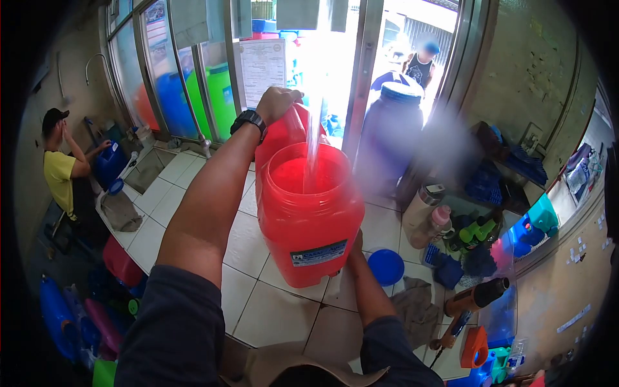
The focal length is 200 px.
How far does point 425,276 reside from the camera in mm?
544

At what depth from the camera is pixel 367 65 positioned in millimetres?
472

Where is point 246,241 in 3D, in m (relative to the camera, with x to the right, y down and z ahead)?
(-0.241, 0.164, 0.613)

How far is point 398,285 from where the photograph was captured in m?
0.534

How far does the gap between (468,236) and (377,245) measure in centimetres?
33.7

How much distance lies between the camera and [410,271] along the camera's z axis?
1.832 ft

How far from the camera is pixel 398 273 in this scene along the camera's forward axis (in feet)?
1.750

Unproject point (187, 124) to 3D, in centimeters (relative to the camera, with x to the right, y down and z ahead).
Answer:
(-73.1, -37.6, 87.4)

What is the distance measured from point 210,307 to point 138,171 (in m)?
1.344

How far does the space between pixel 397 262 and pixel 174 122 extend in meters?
1.279

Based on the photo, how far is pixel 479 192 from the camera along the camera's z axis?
0.408 m

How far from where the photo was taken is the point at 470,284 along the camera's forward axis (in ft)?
1.671

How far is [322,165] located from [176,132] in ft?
3.578

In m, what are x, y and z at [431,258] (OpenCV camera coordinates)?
(0.391, 0.232, 0.581)

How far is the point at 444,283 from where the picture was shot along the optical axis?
0.521m

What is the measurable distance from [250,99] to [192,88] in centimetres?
44.7

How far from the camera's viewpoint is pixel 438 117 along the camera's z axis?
0.473 metres
